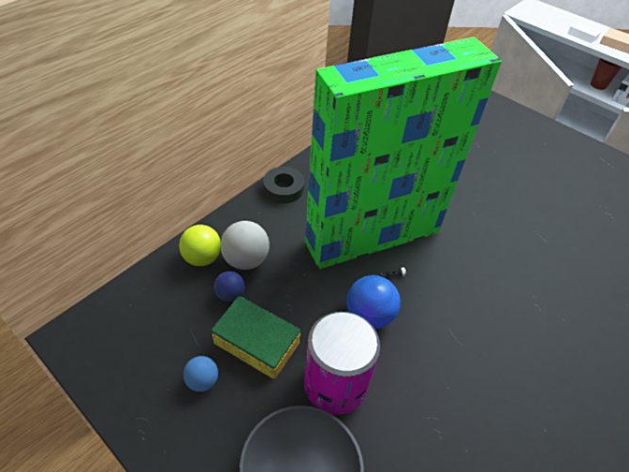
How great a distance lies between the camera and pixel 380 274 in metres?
0.717

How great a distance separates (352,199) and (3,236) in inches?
25.02

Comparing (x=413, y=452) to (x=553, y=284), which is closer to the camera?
(x=413, y=452)

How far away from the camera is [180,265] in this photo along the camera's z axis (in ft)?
2.343

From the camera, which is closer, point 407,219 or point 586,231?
point 407,219

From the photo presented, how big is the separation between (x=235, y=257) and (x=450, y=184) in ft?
0.992

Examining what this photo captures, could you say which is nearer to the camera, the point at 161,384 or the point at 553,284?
the point at 161,384

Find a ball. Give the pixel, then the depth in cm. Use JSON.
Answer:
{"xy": [199, 245], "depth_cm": 67.5}

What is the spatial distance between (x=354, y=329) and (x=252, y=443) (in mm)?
163

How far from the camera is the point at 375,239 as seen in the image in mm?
723

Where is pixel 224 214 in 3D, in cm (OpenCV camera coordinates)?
(-13.8, -3.2, 77.9)

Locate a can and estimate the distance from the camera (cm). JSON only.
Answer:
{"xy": [340, 361], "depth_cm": 51.4}

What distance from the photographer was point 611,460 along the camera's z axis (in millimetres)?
579

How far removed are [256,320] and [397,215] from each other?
23.7 centimetres

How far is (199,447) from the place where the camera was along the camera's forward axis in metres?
0.558

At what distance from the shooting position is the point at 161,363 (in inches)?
24.33

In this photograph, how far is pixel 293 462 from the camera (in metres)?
0.551

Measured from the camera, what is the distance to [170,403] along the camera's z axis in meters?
0.588

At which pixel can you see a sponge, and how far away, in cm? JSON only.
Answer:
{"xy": [256, 336], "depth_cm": 61.2}

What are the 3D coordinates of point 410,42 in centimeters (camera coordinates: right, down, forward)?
(44.6, -90.1, 242.2)
